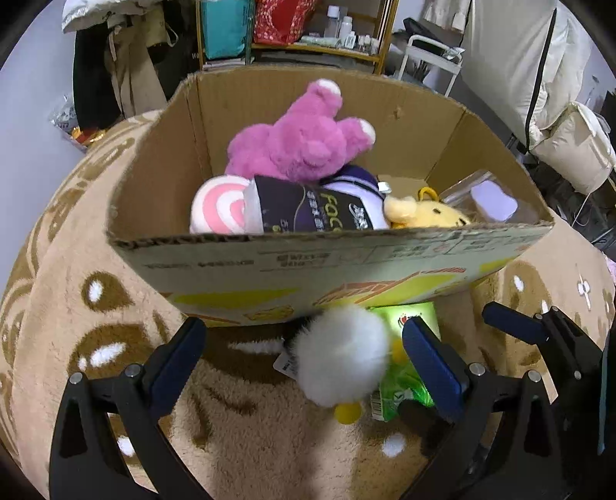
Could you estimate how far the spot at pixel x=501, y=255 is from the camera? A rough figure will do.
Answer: about 11 cm
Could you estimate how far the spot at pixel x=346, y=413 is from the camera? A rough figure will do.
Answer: about 11 cm
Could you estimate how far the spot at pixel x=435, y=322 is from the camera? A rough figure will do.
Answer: about 14 cm
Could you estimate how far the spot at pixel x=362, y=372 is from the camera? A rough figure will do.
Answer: about 11 cm
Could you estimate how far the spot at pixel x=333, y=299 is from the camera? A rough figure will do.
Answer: about 12 cm
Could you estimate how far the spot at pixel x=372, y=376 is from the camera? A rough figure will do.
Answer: about 11 cm
